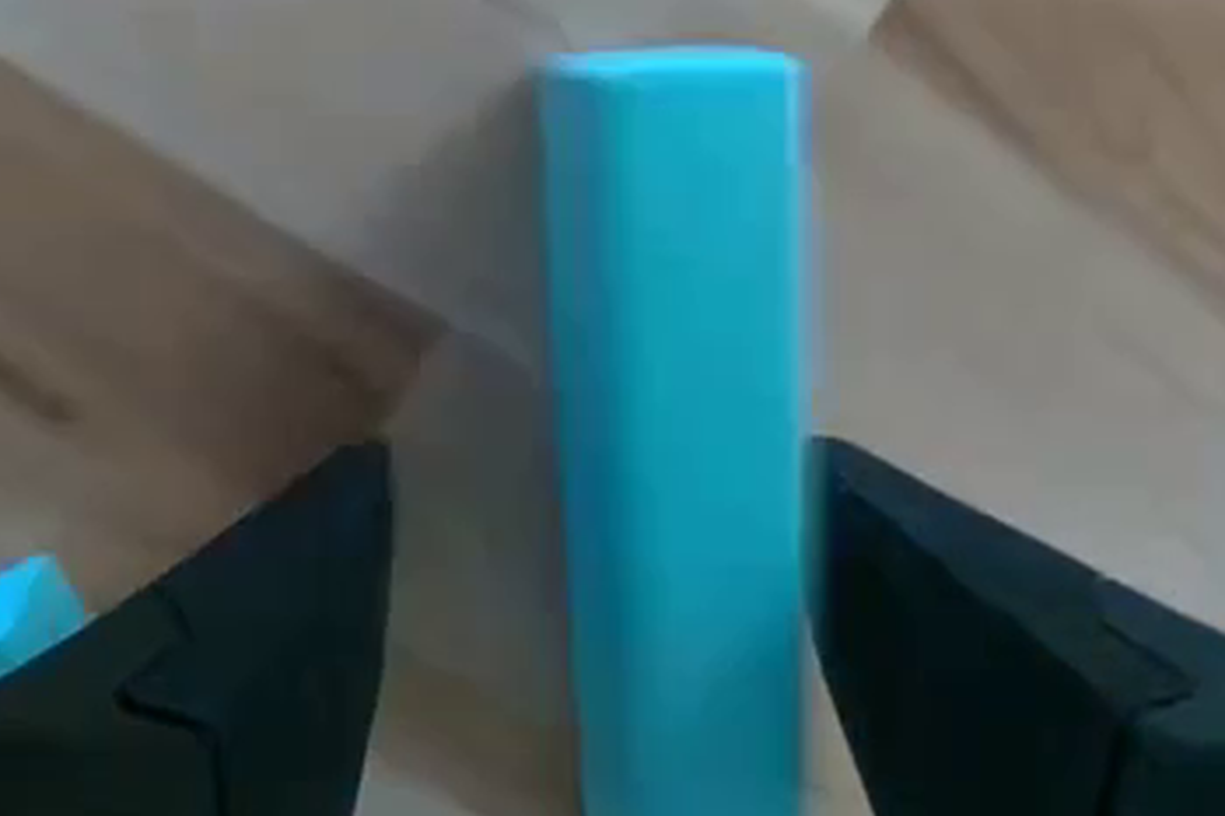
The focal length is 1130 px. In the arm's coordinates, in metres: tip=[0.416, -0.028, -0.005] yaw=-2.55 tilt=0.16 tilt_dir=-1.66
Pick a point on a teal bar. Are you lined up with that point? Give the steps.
Teal bar: at (677, 467)
Where the gripper would land: (606, 486)
Gap right in the picture ~ 0.002 m
Gap up in the picture ~ 0.008 m
Picture right, in the arm's axes = (cos(yaw), sin(yaw)) = (cos(-2.55), sin(-2.55)) = (-0.830, -0.558)
Picture up, in the arm's axes = (-sin(yaw), cos(yaw)) = (0.558, -0.830)
Move = gap right * picture right + gap up * picture up = 0.002 * (-0.830, -0.558) + 0.008 * (0.558, -0.830) = (0.003, -0.008) m
Goal = tip + move = (0.416, -0.028) + (0.003, -0.008) = (0.419, -0.036) m
Distance to move = sqrt(0.003**2 + (-0.008)**2) = 0.009 m
Lined up (within 0.02 m)? 0.009 < 0.02, so yes
